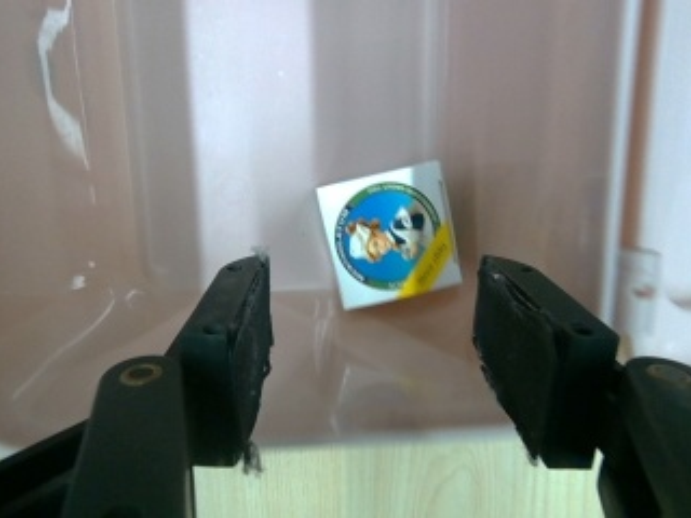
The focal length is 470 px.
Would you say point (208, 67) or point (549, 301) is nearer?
point (549, 301)

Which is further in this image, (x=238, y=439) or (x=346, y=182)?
(x=346, y=182)

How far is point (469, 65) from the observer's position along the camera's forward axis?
0.206m

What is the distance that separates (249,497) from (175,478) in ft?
0.769

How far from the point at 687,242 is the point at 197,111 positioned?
7.79 inches

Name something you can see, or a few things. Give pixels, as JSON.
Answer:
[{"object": "cube", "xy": [389, 234]}]

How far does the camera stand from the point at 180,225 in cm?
22.3

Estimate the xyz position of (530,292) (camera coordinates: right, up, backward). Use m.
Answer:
(0.033, -0.006, -0.085)

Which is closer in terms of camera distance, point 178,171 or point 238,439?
point 238,439

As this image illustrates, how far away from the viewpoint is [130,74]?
0.681ft

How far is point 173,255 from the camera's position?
22.5 centimetres

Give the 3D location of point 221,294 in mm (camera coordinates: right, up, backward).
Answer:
(-23, -7, -86)

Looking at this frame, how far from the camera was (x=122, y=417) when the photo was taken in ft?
0.193

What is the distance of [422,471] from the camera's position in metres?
0.263

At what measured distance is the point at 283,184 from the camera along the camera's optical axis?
224mm

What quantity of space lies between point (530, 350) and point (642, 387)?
0.018 m

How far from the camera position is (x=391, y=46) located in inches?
8.52

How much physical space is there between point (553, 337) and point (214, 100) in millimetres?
188
